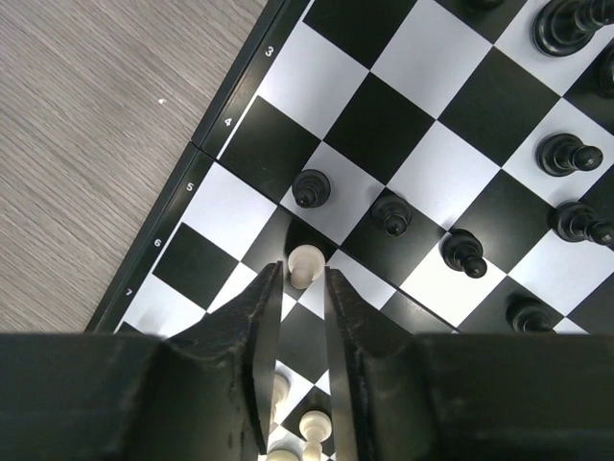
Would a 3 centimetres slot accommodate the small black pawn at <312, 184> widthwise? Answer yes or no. yes
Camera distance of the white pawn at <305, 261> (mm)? approx. 155 millimetres
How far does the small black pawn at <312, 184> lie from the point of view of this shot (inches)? approx. 6 inches
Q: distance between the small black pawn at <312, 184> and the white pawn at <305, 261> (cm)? approx. 3 centimetres
